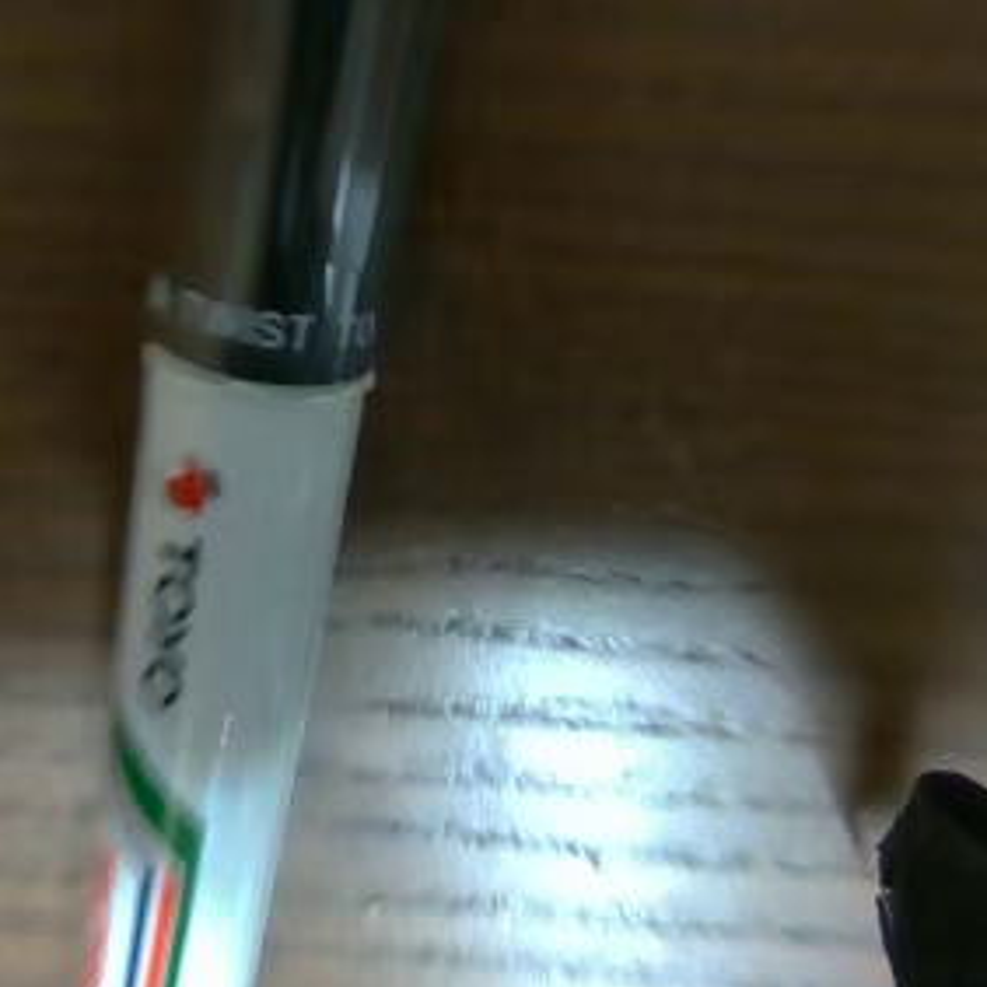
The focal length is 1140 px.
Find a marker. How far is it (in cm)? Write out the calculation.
Position in the image: (267, 292)
Endpoints: (146, 405), (350, 440)
Size in pixels = sqrt((350 - 146)^2 + (440 - 405)^2) = 207 px
Real size: about 1.4 cm
Depth = focal length * real size / size in pixels = 1140 * 1.4 / 207 = 7.7 cm
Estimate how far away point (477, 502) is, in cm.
8.9
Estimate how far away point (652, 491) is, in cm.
8.8
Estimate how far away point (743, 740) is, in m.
0.096
